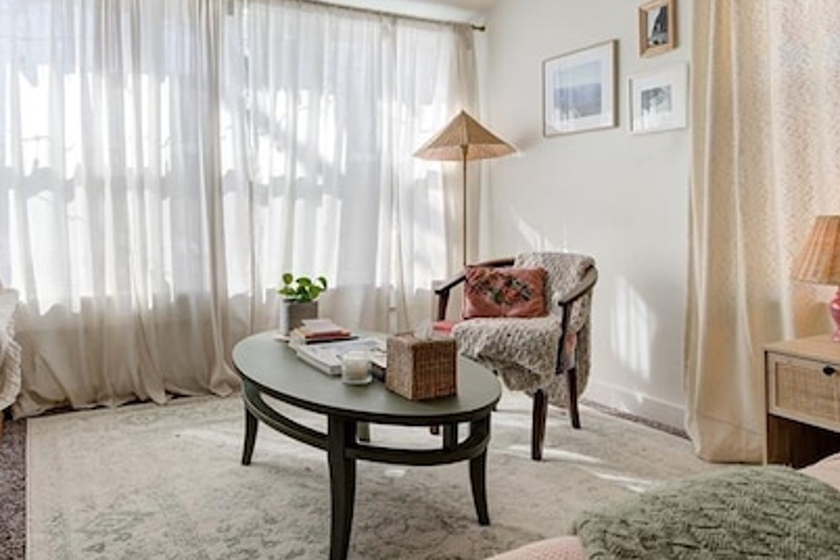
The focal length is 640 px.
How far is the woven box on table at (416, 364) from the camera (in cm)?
200.0
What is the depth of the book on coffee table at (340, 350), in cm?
246.1
